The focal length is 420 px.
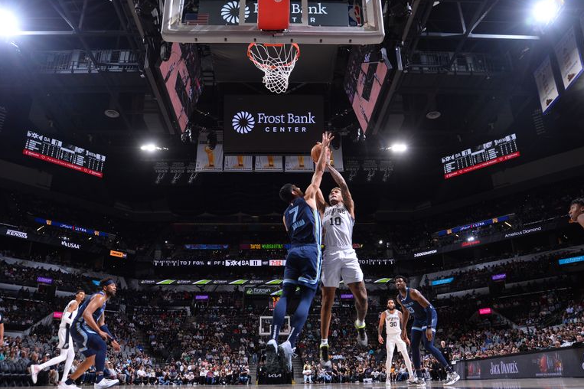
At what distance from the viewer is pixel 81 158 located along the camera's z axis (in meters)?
24.0

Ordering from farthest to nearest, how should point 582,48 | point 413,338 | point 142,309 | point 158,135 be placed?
point 142,309 → point 158,135 → point 582,48 → point 413,338

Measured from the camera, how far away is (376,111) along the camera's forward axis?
531 inches

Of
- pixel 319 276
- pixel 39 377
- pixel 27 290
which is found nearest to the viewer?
pixel 319 276

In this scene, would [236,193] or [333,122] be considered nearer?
[333,122]

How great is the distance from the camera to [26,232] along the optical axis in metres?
29.5

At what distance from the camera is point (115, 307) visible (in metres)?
31.5

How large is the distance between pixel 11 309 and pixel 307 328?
18420mm

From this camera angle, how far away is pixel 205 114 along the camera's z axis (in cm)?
2014

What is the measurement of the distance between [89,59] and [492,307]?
92.9 feet

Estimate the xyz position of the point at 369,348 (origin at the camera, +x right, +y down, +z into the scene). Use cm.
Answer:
(506, 1004, 2754)

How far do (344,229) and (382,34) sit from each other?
134 inches

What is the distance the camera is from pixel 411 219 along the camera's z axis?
3850cm

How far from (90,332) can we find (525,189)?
32.3 m

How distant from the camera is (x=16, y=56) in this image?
1496 centimetres

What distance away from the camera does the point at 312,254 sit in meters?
5.09

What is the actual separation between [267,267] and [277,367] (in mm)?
31651

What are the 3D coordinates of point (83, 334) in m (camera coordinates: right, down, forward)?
(-3.35, 2.25, 6.77)

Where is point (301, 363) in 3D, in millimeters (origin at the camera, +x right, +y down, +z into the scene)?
(600, 10177, 25361)

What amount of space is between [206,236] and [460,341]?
2292 centimetres

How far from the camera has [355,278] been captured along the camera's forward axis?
217 inches

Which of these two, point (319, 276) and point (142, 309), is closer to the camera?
point (319, 276)

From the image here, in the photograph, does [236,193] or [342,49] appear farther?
[236,193]
